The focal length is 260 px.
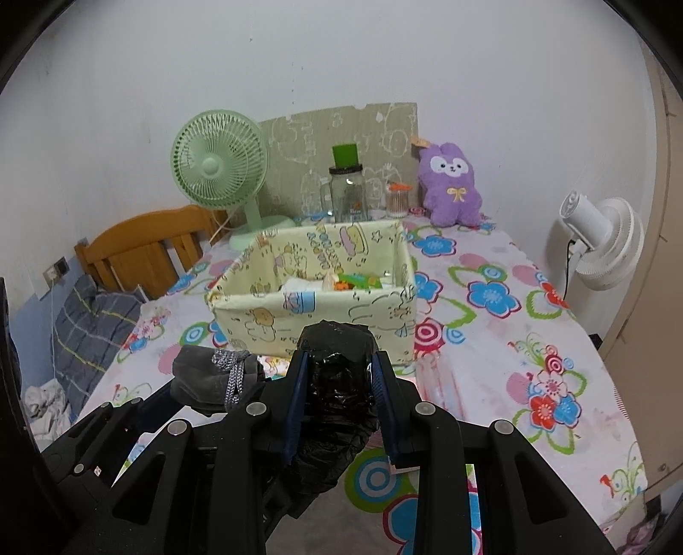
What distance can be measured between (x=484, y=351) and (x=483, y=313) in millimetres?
66

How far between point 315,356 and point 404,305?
4.54 inches

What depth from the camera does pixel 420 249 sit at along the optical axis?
45.5cm

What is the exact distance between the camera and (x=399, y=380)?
98 millimetres

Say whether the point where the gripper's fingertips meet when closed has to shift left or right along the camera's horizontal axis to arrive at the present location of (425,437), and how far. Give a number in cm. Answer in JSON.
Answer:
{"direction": "right", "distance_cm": 2.4}

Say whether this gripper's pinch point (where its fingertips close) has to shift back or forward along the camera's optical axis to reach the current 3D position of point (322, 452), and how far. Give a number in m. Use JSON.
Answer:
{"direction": "back", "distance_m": 0.026}

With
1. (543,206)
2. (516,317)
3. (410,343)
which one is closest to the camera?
(410,343)

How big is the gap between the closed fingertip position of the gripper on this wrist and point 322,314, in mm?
95

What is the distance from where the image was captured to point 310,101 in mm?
521

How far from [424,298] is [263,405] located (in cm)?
30.0

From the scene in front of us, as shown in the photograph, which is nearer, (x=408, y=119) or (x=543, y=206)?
(x=408, y=119)

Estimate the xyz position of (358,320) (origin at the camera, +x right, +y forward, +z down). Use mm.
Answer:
(16, 221, 24)

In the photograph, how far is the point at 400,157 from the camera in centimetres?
58.7

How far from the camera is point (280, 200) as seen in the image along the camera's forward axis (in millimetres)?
683

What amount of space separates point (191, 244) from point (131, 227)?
0.289 metres

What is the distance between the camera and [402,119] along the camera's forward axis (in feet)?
1.738

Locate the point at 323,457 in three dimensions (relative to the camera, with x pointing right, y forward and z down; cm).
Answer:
(-0.7, 10.2, 7.4)

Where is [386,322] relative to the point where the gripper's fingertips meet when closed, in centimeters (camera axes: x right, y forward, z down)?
(3.9, 9.1, -1.1)

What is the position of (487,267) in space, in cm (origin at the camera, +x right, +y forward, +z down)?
(24.0, 37.8, -4.0)

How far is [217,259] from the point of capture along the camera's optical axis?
0.549m

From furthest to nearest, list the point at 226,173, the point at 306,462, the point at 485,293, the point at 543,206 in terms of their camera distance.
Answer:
the point at 543,206 → the point at 226,173 → the point at 485,293 → the point at 306,462

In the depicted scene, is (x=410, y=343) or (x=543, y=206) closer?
(x=410, y=343)

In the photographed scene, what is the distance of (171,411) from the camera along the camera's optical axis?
123mm

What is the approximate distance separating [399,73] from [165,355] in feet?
2.452

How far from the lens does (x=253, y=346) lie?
0.844ft

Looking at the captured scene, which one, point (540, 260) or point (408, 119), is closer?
point (408, 119)

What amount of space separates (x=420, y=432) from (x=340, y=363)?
0.049 m
